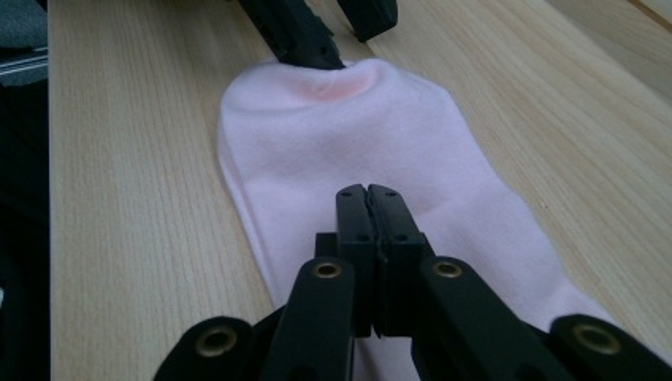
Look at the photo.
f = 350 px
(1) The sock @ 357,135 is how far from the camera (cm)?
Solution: 10.5 centimetres
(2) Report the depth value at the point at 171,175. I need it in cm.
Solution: 12.5 centimetres
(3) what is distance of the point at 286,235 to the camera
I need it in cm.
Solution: 10.0 centimetres
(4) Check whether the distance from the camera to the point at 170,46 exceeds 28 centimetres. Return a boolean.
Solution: False
